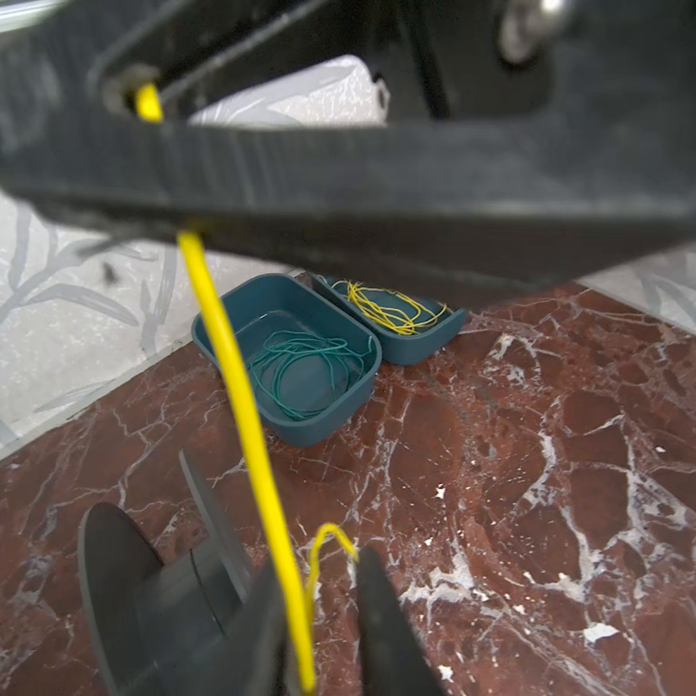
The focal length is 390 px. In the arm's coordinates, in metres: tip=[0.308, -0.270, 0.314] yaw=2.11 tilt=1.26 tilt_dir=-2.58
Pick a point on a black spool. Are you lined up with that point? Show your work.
Black spool: pixel (130, 591)
Spot straight below the gripper: below the image
Gap right in the image ≈ -0.132 m
Gap up in the image ≈ 0.045 m
Image right, in the arm's axes = (cos(yaw), sin(yaw)) = (cos(2.11), sin(2.11)) = (-0.513, 0.858)
Image up, in the arm's axes = (-sin(yaw), cos(yaw)) = (-0.858, -0.513)
Move = gap right * image right + gap up * image up = -0.132 * (-0.513, 0.858) + 0.045 * (-0.858, -0.513) = (0.029, -0.136) m
Target = tip + move = (0.308, -0.270) + (0.029, -0.136) = (0.337, -0.406) m
Distance to move = sqrt(0.029^2 + (-0.136)^2) = 0.139 m
Lined up (within 0.02 m)? 0.139 >= 0.02, so no
